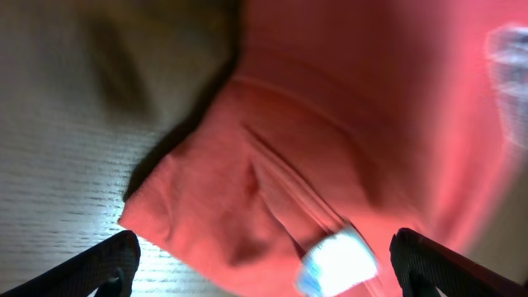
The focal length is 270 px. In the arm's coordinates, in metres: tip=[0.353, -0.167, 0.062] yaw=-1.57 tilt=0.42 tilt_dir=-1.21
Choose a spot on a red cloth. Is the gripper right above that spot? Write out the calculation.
Red cloth: pixel (349, 133)
Where the gripper would land: (221, 176)
Offset right in the picture: about 0.086 m
Offset up in the picture: about 0.017 m
Picture right, in the arm's axes = (cos(yaw), sin(yaw)) = (cos(-1.57), sin(-1.57)) = (0.001, -1.000)
Picture up, in the arm's axes = (-sin(yaw), cos(yaw)) = (1.000, 0.001)
Move = offset right * picture right + offset up * picture up = 0.086 * (0.001, -1.000) + 0.017 * (1.000, 0.001) = (0.017, -0.086) m
New position = tip + move = (0.353, -0.167) + (0.017, -0.086) = (0.370, -0.253) m
Length of the move = sqrt(0.017^2 + (-0.086)^2) = 0.088 m
Lined up (within 0.02 m)? 0.088 >= 0.02, so no
